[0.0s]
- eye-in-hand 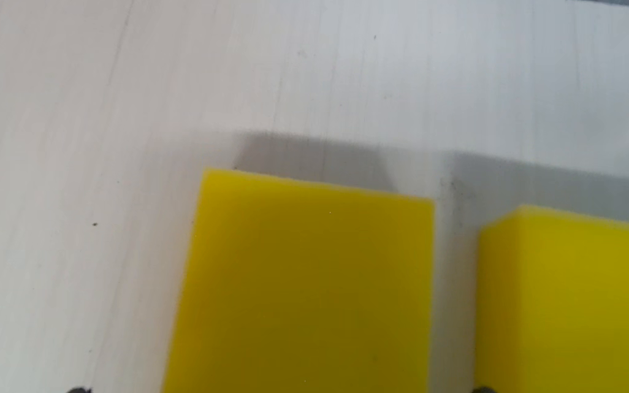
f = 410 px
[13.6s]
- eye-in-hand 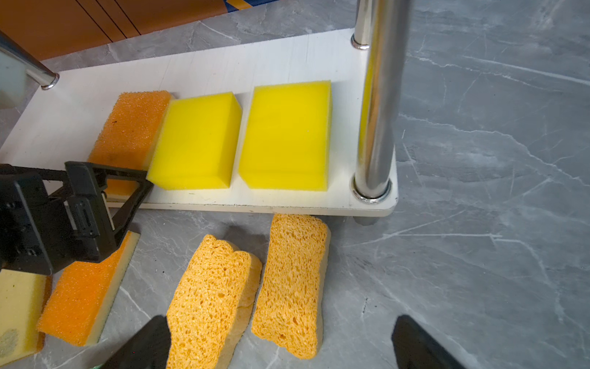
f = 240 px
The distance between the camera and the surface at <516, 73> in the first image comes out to 16.9 centimetres.
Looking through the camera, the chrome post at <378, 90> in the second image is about 10.1 centimetres away.
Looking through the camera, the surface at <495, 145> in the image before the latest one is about 16.1 centimetres away.
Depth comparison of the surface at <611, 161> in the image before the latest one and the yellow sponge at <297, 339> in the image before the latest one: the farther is the surface at <611, 161> in the image before the latest one.
